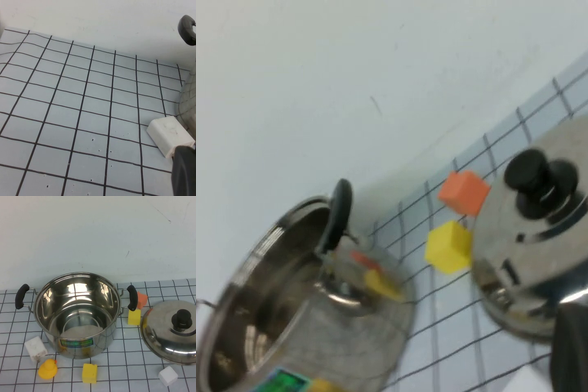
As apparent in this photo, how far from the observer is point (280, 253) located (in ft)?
2.00

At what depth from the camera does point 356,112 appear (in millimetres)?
584

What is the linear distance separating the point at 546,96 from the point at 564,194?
0.715 ft

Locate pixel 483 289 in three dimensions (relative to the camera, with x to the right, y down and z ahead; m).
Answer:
(0.077, 0.079, 0.418)

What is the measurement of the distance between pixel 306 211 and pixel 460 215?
0.18m

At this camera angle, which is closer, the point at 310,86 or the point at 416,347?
the point at 416,347

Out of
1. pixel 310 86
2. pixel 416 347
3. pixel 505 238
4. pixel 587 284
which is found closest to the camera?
pixel 587 284

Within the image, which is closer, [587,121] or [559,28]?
[587,121]

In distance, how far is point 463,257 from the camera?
1.582 feet

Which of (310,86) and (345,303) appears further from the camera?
(310,86)

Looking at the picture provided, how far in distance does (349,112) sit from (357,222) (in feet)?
0.57

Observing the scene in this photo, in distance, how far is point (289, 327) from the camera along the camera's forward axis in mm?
415

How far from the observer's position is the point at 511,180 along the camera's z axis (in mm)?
387

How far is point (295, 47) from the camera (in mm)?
531

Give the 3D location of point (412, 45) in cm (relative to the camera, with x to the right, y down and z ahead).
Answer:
(2.2, -16.0, 53.5)

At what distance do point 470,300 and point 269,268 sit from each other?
10.62 inches

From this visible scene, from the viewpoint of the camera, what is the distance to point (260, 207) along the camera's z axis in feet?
2.20

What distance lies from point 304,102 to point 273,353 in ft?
0.94

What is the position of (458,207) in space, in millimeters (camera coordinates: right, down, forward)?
(72, 12, 536)

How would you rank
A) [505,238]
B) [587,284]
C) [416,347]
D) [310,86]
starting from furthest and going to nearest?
[310,86]
[416,347]
[505,238]
[587,284]

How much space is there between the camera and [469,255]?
0.49m

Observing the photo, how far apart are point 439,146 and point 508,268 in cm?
25.9

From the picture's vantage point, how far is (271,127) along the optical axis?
1.943 feet
